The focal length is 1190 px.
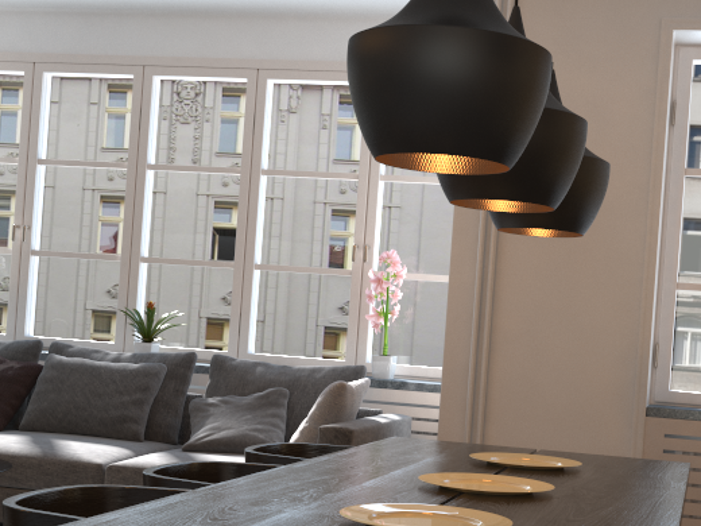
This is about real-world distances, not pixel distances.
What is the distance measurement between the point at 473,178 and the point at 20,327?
4.81 meters

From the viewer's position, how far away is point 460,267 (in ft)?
17.9

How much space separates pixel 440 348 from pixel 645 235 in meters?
55.3

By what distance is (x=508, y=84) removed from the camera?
225cm

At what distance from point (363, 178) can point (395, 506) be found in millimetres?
4181

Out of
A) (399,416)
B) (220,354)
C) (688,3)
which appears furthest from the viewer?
(220,354)

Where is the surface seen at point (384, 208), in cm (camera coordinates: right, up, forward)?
(182, 281, 6229)

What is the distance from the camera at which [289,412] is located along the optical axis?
5.89 meters

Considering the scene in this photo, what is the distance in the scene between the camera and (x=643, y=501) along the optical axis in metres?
2.98

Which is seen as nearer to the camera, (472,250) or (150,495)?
(150,495)

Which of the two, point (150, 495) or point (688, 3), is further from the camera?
point (688, 3)

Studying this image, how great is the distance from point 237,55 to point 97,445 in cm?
243

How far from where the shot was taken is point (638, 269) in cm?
522

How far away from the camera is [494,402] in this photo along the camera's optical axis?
537 cm

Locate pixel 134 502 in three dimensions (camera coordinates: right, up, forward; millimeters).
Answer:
(-495, -552, 2786)

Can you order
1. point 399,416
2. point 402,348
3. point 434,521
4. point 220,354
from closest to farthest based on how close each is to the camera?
point 434,521
point 399,416
point 220,354
point 402,348

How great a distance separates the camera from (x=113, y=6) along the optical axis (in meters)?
7.05

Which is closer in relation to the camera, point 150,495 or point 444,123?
point 444,123

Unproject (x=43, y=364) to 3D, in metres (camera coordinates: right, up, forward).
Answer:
(-1.67, -0.57, 6.76)

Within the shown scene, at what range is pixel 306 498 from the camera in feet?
8.85

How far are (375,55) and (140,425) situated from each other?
4016mm

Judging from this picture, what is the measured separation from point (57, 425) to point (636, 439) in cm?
285

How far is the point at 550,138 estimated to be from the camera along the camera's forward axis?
2898 mm
